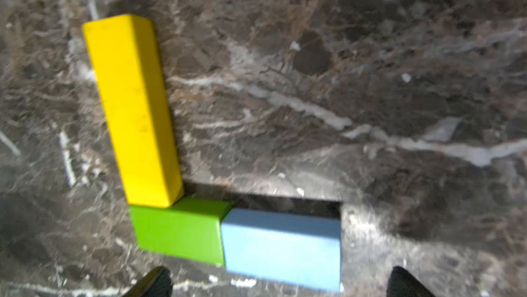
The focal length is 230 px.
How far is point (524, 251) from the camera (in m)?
0.094
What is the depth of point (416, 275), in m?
0.111
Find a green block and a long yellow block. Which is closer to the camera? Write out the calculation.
Green block: at (177, 231), depth ≈ 12.9 cm
Long yellow block: at (122, 45), depth ≈ 10.7 cm
Compare the depths: 10.7 < 12.9
Closer: long yellow block
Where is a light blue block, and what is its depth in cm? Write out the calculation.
Pixel: (278, 247)
Opposite edges: (223, 243), (340, 255)
Size in the image = √((340 - 223)² + (255 - 243)²) = 118 px
Physical size ≈ 5.9 cm
Distance = focal length × physical size / size in the image = 230 × 5.9 / 118 = 11.5 cm
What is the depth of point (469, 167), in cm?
9.2
